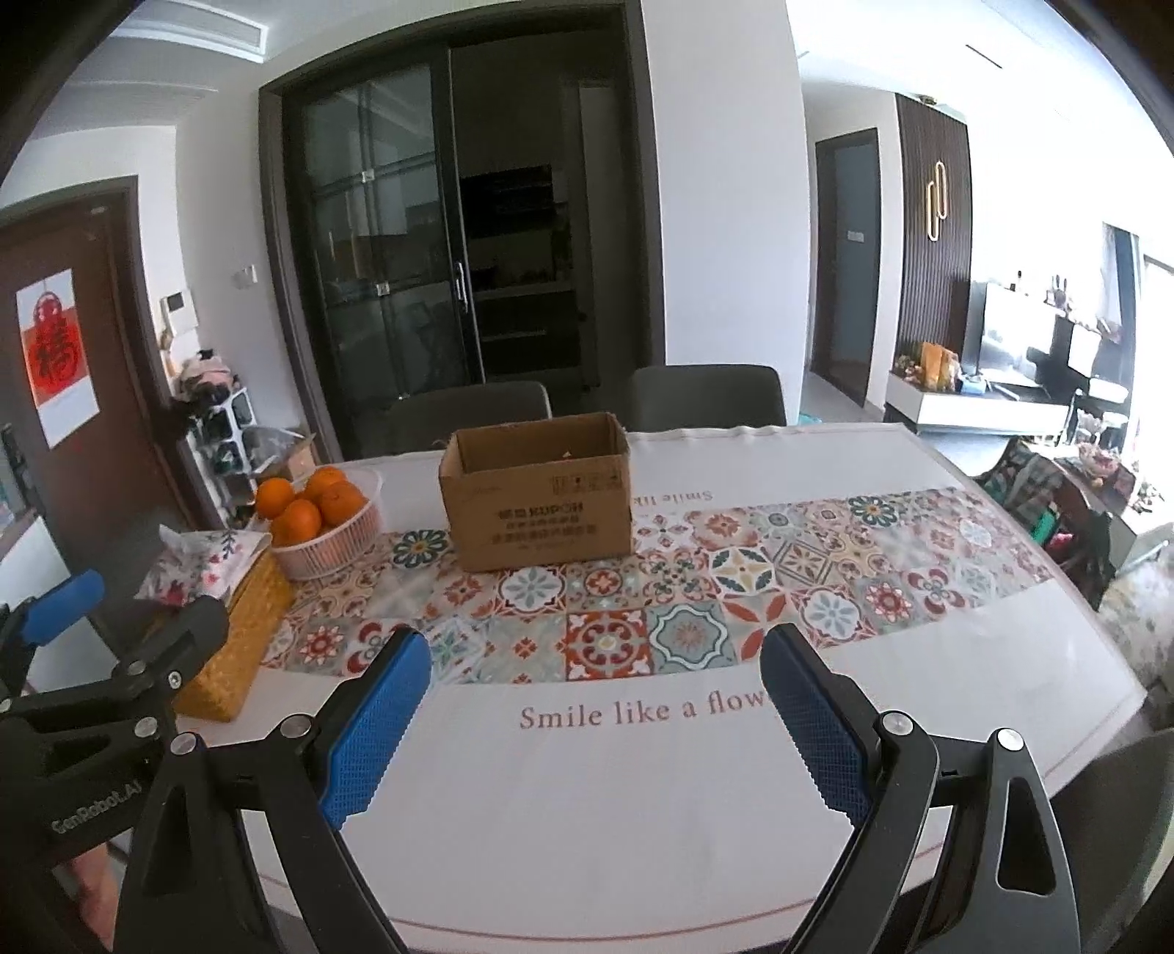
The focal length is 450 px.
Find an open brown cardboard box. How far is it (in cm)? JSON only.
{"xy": [540, 500], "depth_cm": 53.9}
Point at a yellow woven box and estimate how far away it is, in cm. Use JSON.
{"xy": [235, 639], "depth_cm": 41.4}
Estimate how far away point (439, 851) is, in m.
0.287
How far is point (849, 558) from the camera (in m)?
0.557
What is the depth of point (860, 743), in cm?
6.6
